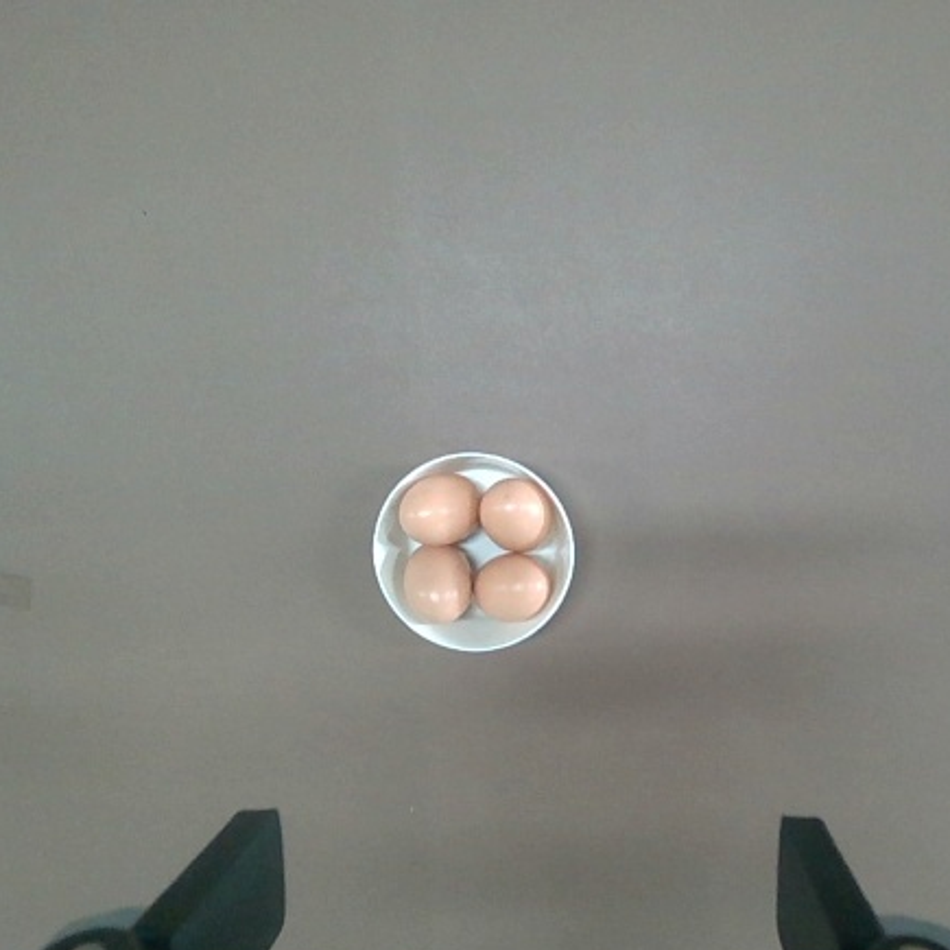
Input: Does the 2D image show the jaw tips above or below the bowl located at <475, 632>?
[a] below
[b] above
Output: [a] below
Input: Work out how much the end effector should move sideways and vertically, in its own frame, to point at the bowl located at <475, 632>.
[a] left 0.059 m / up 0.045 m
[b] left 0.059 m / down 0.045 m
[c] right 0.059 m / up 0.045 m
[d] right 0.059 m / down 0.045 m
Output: [b] left 0.059 m / down 0.045 m
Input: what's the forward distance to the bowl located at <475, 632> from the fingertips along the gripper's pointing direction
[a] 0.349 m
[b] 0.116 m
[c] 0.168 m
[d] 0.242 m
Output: [a] 0.349 m
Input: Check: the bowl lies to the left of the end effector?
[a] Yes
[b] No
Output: [a] Yes
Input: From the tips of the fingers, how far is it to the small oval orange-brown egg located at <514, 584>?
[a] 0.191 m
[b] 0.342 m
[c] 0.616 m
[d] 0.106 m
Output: [b] 0.342 m
